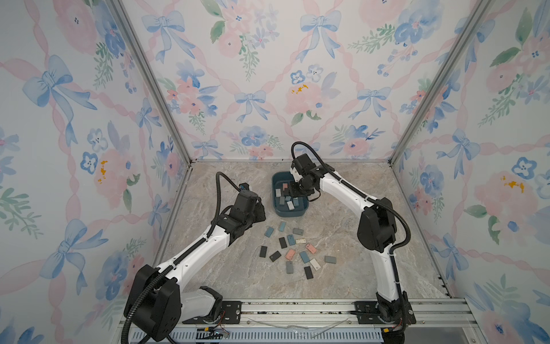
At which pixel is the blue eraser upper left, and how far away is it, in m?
(268, 232), 0.949 m
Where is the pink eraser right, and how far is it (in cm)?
(308, 246), 90.4 cm
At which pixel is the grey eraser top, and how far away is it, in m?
(297, 231), 0.955 m
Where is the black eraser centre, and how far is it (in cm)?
(282, 241), 92.2 cm
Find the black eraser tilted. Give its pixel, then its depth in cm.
(276, 255), 88.5 cm
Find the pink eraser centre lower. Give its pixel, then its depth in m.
(290, 253), 0.887 m
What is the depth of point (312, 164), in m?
0.773
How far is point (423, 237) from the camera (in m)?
0.985
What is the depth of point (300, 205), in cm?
102.9
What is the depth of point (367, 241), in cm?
58.5
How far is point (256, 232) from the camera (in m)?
0.953
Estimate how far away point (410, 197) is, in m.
1.115
